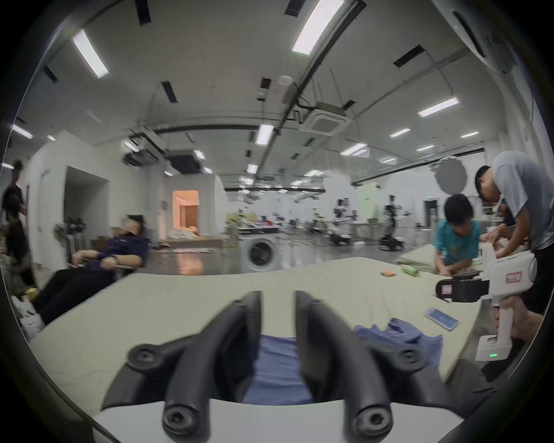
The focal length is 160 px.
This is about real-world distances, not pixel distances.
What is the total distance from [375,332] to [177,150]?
22.014 feet

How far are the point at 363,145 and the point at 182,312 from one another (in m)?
6.30

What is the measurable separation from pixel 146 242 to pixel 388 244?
15.962ft

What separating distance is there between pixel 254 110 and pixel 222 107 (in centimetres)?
127.9

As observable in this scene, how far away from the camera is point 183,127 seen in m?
3.88

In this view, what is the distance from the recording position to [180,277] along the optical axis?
98.3cm

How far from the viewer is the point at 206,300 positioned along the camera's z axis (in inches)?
27.54

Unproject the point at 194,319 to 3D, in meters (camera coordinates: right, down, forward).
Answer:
(-0.332, 0.388, 0.522)

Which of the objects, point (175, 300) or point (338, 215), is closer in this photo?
point (175, 300)

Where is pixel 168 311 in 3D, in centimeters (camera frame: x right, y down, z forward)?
(-47.7, 39.2, 53.9)

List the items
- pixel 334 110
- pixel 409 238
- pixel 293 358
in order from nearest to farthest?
pixel 293 358 → pixel 334 110 → pixel 409 238

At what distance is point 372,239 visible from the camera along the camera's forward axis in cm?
552.7

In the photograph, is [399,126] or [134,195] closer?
[134,195]

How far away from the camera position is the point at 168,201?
6147 mm

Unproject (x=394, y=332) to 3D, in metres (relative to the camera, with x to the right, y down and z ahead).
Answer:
(0.377, 0.358, 0.355)

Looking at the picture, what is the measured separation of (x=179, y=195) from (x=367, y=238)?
27.255 ft

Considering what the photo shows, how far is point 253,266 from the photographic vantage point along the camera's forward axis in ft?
7.43

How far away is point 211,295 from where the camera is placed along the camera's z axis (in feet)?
2.46

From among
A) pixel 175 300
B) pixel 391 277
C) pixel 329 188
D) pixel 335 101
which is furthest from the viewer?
pixel 329 188

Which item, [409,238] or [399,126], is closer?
[409,238]

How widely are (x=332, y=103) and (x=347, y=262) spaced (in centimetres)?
620.5

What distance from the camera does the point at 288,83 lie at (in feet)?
7.21

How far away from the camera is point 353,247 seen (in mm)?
4776
